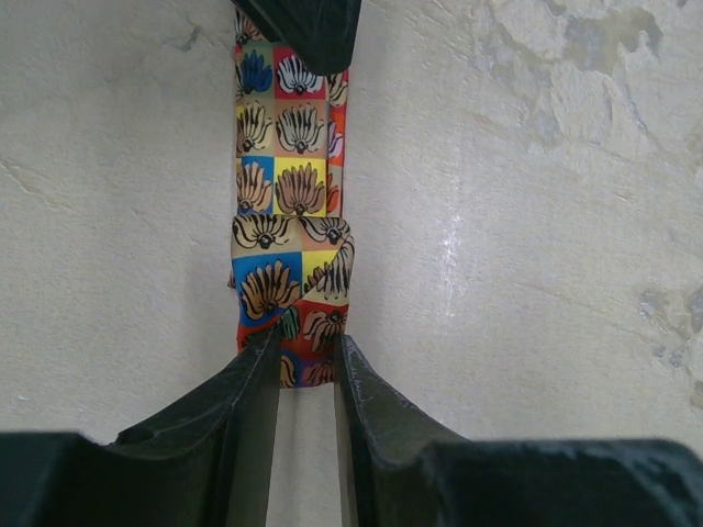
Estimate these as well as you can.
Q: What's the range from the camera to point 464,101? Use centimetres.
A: Roughly 20.1 centimetres.
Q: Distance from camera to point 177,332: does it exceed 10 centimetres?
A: yes
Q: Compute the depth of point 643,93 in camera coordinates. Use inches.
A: Roughly 8.5 inches from the viewpoint.
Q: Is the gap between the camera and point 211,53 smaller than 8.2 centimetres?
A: no
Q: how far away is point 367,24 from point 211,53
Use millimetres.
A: Looks like 65 millimetres.
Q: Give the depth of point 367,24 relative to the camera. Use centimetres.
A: Approximately 19.7 centimetres.
